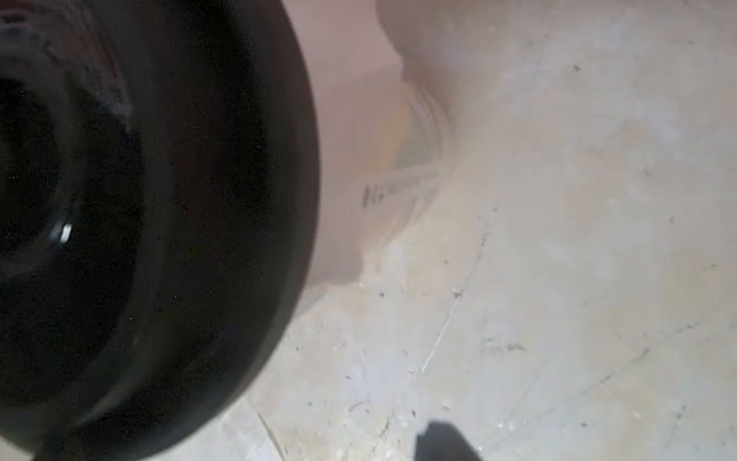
Give me the depth of point (634, 69). Answer in a sentence.
Answer: Its depth is about 22.7 centimetres.
What's the camera's distance to point (370, 412)? Tell me briefly.
Answer: 27.0 centimetres, roughly.
How far into the scene is point (541, 194), counting from the camera? Answer in a sentence.
Answer: The depth is 24.1 centimetres.
dist point (370, 412) to point (284, 193)? Answer in a sentence.
Answer: It's about 20.4 centimetres.
Find the depth of point (284, 193). Answer in a sentence.
Answer: I'd estimate 8.0 centimetres.
How far back from the lens is point (505, 436)? Answer in a sentence.
Answer: It's about 25.6 centimetres away.
4.3 centimetres — is point (152, 99) closer than that to the camera? True or false?
Answer: false
